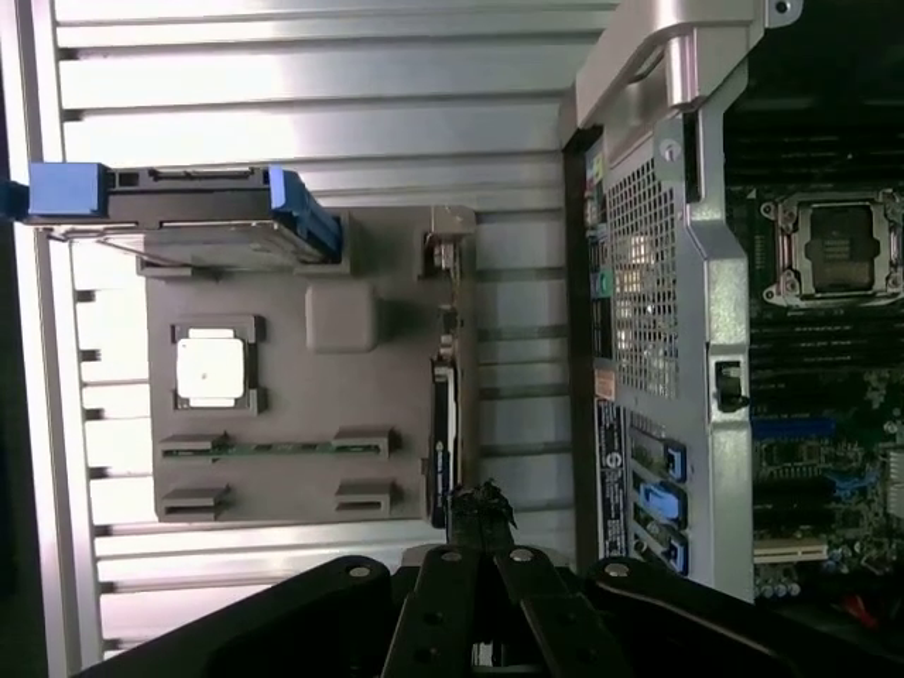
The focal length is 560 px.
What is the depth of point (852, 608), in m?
0.341
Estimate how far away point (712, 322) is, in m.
0.212
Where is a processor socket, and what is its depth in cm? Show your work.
Pixel: (836, 239)
Edge pixels: (831, 192), (834, 305)
Span in the image = √((834 - 831)² + (305 - 192)²) = 113 px
True span ≈ 7.4 cm
Depth = focal length × true span / span in the image = 560 × 7.4 / 113 = 36.7 cm
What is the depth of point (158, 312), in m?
0.365
